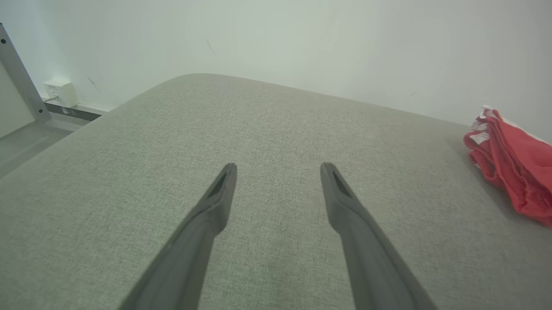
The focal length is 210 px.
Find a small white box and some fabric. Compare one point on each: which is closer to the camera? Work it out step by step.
Small white box: pixel (60, 88), depth: about 70.8 cm
Fabric: pixel (98, 198), depth: about 18.6 cm
Compare the depths: 18.6 < 70.8
Closer to the camera: fabric
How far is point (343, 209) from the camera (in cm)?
7.8
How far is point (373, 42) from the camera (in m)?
0.512
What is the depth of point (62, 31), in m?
0.624
